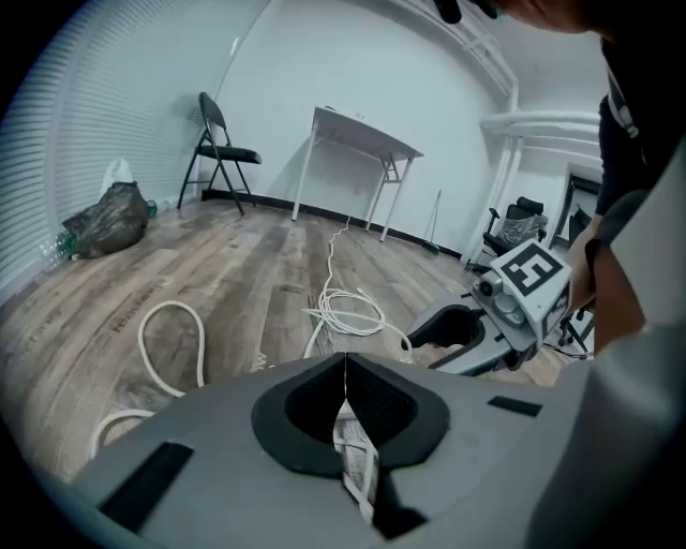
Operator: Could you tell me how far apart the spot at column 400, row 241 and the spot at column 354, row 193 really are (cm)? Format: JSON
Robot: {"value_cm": 72.9}
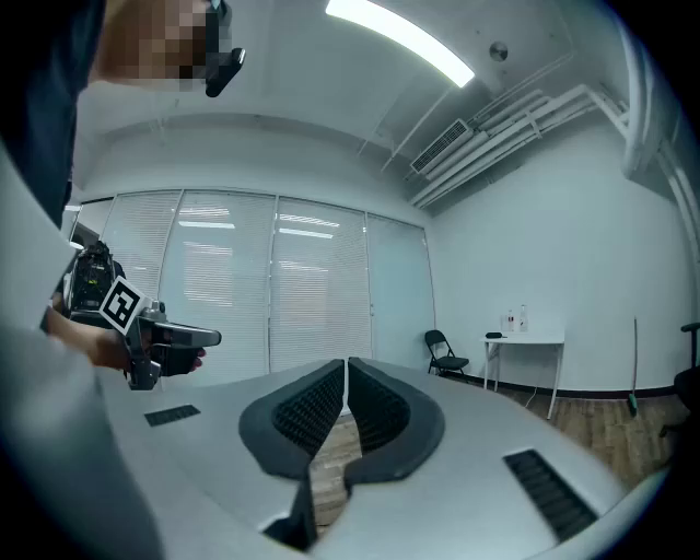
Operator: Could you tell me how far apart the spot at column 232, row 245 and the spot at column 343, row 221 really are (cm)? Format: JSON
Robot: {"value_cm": 131.4}
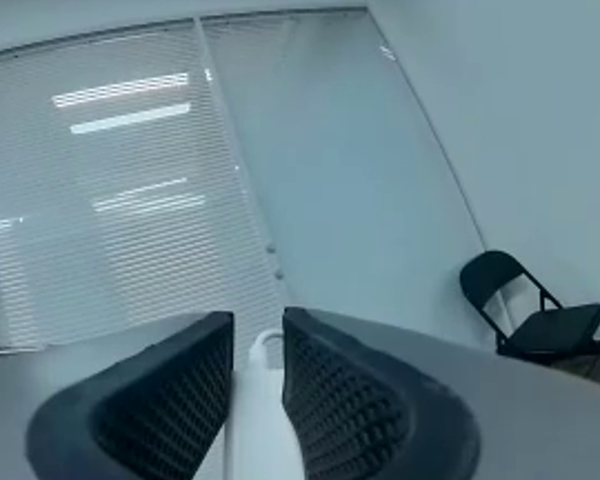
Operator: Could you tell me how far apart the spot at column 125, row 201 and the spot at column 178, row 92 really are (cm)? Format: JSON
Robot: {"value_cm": 56.9}
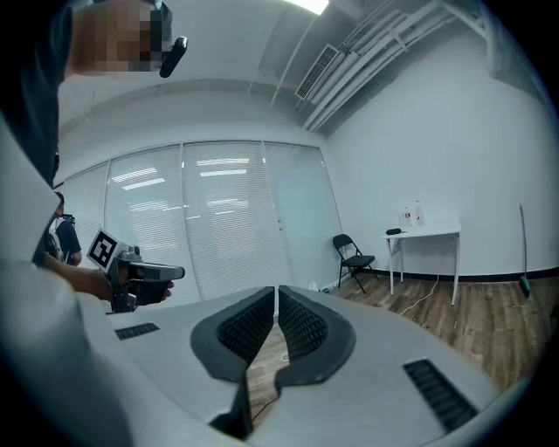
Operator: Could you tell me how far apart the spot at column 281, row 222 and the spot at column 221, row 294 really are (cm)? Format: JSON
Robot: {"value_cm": 117.9}
